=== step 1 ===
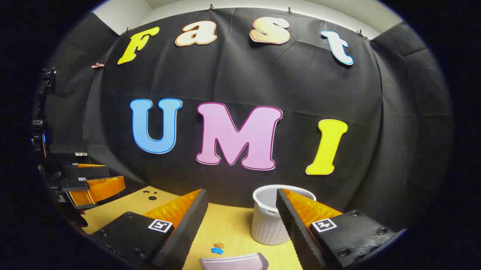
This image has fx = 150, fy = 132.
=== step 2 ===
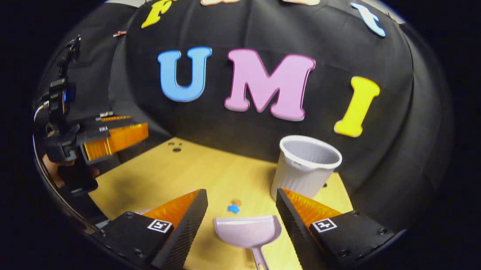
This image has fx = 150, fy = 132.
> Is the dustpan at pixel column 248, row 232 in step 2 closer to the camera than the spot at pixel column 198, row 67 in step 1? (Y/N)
Y
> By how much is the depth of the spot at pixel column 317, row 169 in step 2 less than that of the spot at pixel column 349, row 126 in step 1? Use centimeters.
15.0
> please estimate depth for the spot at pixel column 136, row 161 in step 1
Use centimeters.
57.6
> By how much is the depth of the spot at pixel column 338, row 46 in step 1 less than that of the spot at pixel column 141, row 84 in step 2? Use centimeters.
14.0
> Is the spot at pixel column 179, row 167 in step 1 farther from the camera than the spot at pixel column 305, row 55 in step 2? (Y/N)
Y
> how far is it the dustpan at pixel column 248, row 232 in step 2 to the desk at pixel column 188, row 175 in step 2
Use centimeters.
36.6
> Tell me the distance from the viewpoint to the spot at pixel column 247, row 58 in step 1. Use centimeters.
44.7
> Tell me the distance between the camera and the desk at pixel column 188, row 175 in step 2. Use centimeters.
56.8
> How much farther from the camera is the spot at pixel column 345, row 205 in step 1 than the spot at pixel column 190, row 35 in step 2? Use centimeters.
15.3
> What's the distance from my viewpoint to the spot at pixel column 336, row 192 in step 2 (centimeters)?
49.5
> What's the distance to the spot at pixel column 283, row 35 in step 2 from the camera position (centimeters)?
33.1
